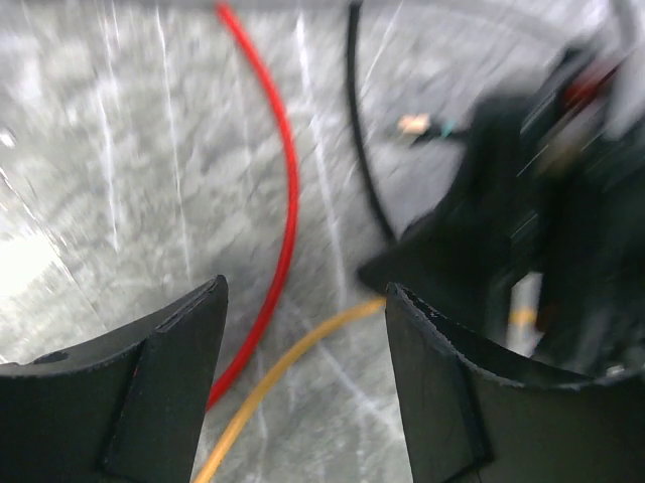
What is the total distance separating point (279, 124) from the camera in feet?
0.674

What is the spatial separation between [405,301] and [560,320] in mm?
46

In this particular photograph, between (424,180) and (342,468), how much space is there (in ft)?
0.569

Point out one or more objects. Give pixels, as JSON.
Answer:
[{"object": "red cable", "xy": [291, 201]}]

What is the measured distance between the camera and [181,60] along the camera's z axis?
0.189m

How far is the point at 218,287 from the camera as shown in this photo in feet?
0.455

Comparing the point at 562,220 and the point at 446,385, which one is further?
the point at 562,220

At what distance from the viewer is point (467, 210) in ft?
0.383

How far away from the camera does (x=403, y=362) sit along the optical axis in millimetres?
120

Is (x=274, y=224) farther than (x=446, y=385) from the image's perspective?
Yes

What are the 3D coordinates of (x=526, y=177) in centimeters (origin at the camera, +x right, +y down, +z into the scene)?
(5.2, -1.7, 9.9)

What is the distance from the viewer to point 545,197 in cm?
10.1

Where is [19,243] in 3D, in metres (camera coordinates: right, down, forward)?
(-0.121, 0.000, 0.156)

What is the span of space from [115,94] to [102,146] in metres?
0.025

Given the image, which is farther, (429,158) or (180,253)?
(429,158)

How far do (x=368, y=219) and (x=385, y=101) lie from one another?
76 millimetres

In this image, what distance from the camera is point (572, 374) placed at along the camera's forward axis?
0.068m

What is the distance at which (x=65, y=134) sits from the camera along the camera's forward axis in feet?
0.544
